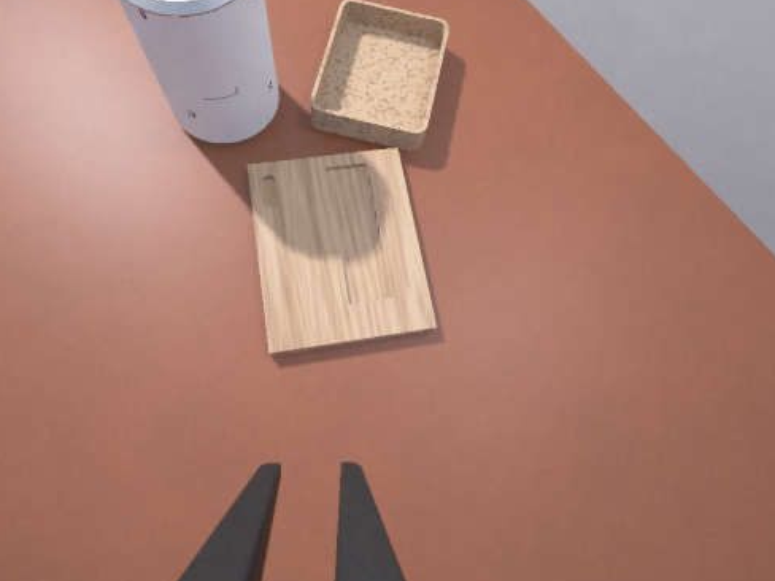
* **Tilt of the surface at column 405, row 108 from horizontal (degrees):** 0
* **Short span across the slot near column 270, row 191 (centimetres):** 0.8
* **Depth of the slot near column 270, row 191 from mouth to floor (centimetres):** 0.4
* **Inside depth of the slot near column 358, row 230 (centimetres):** 0.4
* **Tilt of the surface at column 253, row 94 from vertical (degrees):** 0
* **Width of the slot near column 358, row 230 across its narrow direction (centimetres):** 2.7
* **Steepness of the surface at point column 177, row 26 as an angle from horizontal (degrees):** 90
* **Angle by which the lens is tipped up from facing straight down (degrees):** 19
